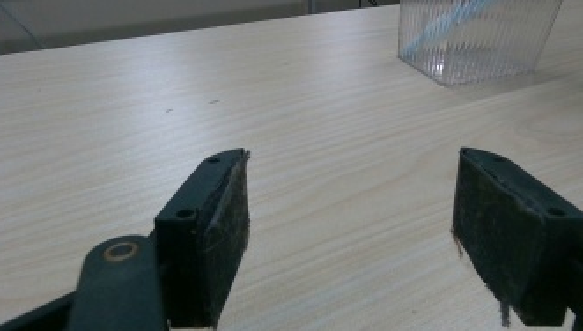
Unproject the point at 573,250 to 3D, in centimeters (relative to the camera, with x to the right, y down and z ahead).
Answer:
(5.0, 1.5, 6.4)

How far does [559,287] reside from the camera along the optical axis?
0.219 ft

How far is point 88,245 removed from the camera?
0.18m

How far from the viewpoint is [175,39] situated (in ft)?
1.38

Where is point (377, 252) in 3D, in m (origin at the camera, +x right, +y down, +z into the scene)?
(0.038, 0.038, 0.167)

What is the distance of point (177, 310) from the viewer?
7.5 cm

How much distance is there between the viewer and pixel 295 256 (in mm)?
168

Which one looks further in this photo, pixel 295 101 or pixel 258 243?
pixel 295 101

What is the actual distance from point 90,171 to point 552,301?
22.6 cm

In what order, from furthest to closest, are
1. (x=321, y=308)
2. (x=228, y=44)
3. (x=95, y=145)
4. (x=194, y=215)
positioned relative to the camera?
(x=228, y=44)
(x=95, y=145)
(x=321, y=308)
(x=194, y=215)

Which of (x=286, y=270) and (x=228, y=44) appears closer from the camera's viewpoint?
(x=286, y=270)

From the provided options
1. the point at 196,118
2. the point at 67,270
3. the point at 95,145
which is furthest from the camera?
the point at 196,118

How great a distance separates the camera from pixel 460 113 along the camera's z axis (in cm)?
26.3

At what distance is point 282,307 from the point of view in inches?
5.83

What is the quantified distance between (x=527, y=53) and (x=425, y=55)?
85 millimetres

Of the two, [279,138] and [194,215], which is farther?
[279,138]

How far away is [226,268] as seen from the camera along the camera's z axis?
3.36 inches

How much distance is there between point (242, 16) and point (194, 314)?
161.7cm

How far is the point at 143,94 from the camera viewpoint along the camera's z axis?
12.15 inches

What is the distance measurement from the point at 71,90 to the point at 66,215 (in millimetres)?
163

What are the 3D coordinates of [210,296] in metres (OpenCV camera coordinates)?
(-0.015, 0.025, 0.075)

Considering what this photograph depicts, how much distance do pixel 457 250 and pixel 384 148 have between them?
0.08 m

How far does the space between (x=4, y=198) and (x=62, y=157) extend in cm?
3.8
